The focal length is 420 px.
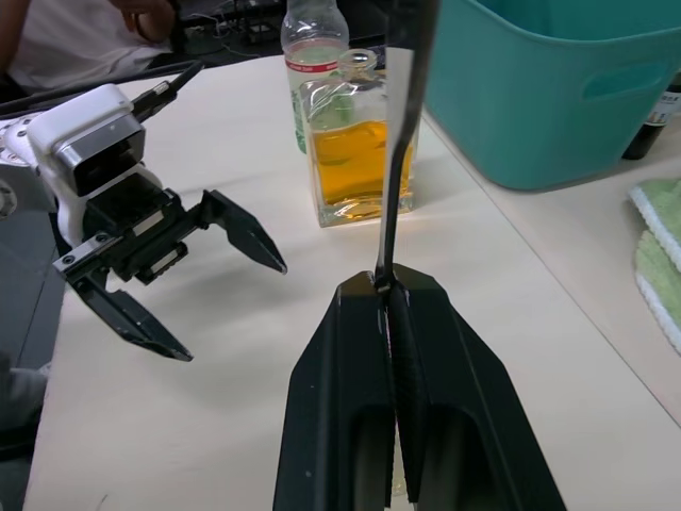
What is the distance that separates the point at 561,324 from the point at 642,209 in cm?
13.1

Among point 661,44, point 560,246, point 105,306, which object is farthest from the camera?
point 560,246

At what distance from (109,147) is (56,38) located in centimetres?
99.7

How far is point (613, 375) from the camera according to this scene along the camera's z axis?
286mm

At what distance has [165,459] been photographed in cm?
25.9

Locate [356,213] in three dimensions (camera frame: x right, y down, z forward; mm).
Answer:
(16, -36, 389)

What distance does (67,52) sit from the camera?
0.938m

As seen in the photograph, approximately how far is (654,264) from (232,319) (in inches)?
12.97

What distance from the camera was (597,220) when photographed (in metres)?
0.386

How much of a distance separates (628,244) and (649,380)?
0.433 feet

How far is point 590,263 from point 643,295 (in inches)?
1.77

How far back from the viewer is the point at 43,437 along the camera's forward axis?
270 millimetres

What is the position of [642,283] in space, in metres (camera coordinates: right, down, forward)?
(0.238, 0.025, 0.325)

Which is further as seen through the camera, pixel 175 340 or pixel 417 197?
pixel 417 197

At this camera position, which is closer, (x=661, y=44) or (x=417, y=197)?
(x=661, y=44)

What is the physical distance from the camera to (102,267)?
0.234 m

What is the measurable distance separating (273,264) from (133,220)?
0.085 m

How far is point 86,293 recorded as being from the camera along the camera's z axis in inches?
8.46

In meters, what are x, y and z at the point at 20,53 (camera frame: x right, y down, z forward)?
(-0.711, -0.441, 0.926)

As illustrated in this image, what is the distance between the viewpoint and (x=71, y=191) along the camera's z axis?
21.9 cm

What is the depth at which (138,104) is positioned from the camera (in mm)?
228

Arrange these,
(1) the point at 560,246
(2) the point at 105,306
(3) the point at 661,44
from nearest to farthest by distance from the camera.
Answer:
(2) the point at 105,306 < (3) the point at 661,44 < (1) the point at 560,246

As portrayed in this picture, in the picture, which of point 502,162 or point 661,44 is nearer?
point 661,44
